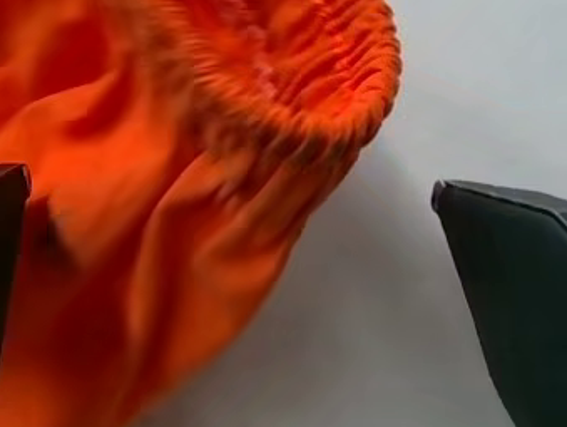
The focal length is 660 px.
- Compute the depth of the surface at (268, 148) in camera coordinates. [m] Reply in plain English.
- 0.081 m.
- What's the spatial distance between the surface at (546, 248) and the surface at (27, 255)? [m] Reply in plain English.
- I'd say 0.069 m.
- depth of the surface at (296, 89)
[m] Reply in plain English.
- 0.092 m, roughly.
